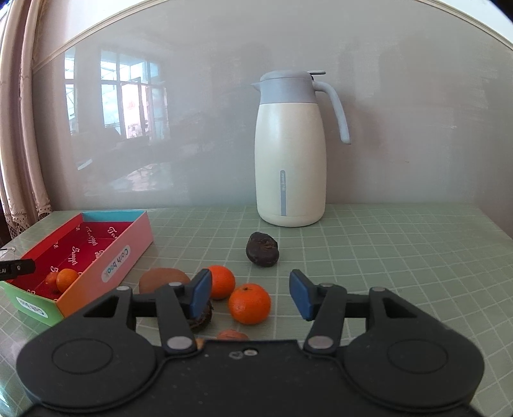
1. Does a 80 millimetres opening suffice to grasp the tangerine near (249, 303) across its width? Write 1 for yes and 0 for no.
1
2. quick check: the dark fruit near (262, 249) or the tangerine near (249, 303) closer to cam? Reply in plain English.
Closer: the tangerine
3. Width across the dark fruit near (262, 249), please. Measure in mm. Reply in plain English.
About 46 millimetres.
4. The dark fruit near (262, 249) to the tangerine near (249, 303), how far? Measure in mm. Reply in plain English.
About 109 millimetres, straight-line.
